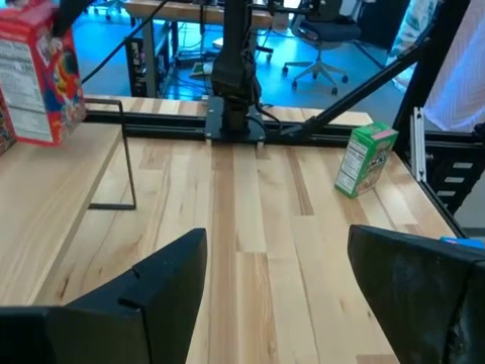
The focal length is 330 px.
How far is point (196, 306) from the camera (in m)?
0.091
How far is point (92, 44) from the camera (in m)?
3.639
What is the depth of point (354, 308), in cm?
41.7
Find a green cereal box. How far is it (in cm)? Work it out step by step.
Location: (372, 140)
Opposite edges: (347, 196), (379, 124)
Size in pixels = sqrt((379 - 347)**2 + (196 - 124)**2) = 79 px
Actual size ~ 13.6 cm
Distance = focal length * actual size / size in pixels = 330 * 13.6 / 79 = 56.8 cm
